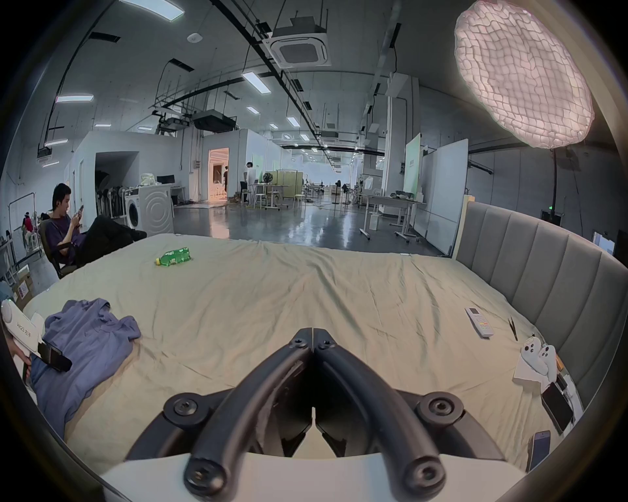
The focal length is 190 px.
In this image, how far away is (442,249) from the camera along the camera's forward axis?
245.3 centimetres

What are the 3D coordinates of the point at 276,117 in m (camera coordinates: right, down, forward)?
(-1.532, -5.427, 6.195)

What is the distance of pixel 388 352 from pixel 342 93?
25.895 feet

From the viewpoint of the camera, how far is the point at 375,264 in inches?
31.01

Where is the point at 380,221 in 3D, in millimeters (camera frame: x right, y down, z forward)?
(1808, -819, 4795)

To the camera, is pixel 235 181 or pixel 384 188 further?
pixel 235 181

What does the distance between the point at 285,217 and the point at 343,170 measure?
3819 millimetres

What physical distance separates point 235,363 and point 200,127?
8.082m

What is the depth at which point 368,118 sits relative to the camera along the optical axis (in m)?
5.868

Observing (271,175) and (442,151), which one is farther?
(271,175)

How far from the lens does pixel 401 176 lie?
16.633 feet

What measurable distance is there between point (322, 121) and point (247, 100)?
3197 millimetres

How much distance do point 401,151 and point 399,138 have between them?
453 millimetres

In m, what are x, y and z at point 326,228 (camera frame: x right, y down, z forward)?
(0.237, -0.455, 3.648)

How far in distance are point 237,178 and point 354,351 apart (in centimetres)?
756.3

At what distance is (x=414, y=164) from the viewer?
3.314 meters

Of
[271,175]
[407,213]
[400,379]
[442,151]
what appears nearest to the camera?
[400,379]

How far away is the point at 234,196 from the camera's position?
661.0cm

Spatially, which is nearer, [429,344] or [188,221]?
[429,344]

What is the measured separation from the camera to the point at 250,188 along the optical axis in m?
6.242

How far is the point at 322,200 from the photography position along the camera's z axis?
22.536 feet

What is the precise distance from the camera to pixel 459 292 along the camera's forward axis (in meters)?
0.562

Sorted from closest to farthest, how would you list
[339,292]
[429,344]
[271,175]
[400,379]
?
[400,379], [429,344], [339,292], [271,175]
